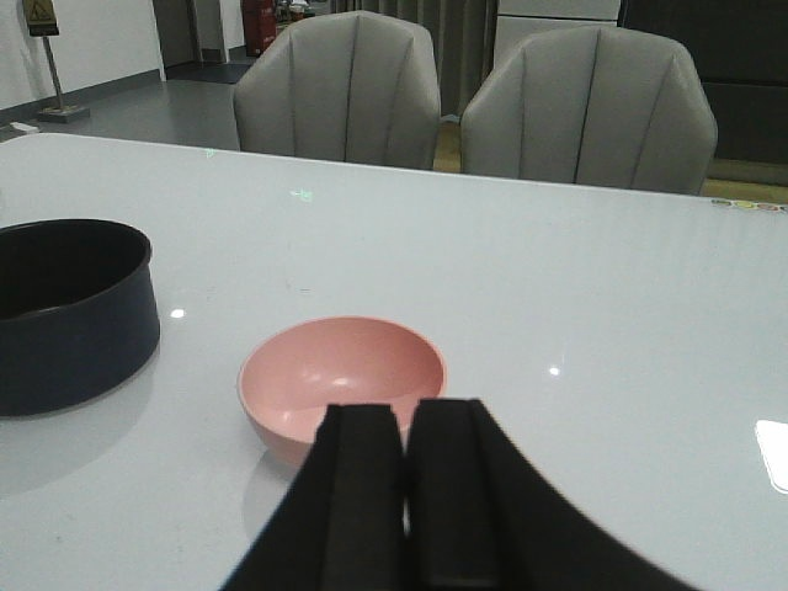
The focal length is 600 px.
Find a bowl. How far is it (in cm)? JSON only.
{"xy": [340, 360], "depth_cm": 44.6}
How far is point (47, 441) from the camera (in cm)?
41.8
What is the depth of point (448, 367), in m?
0.490
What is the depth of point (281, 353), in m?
0.426
